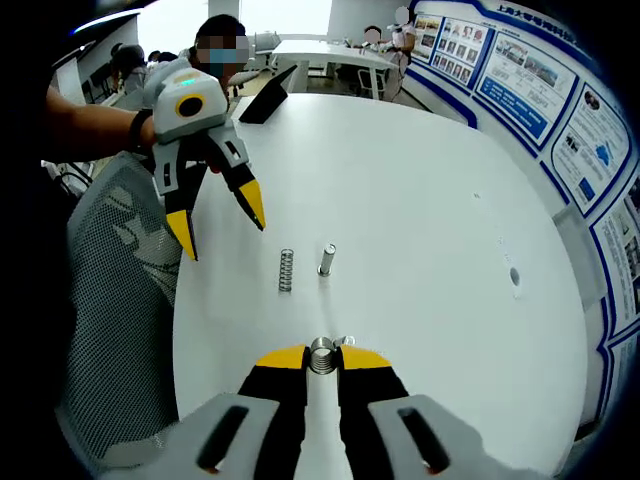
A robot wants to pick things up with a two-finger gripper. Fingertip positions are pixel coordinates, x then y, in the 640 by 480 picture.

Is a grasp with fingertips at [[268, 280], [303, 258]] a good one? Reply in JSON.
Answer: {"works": false, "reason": "blocked"}

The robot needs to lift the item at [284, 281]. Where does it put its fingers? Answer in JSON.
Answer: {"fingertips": [[271, 270], [301, 272]]}

